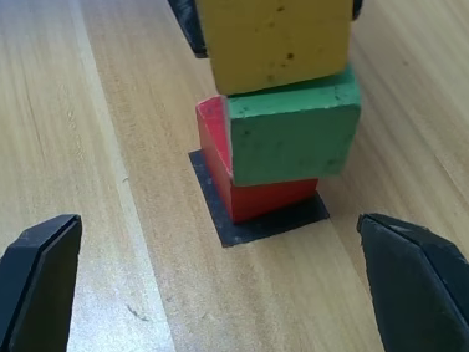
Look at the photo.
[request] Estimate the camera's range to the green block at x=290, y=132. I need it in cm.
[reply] It's roughly 14.6cm from the lens.
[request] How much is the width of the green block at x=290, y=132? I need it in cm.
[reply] Around 3.8cm across.
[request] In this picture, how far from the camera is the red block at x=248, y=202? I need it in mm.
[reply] The depth is 197mm.
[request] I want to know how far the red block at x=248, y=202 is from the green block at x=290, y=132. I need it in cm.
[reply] Roughly 5.4cm in a straight line.
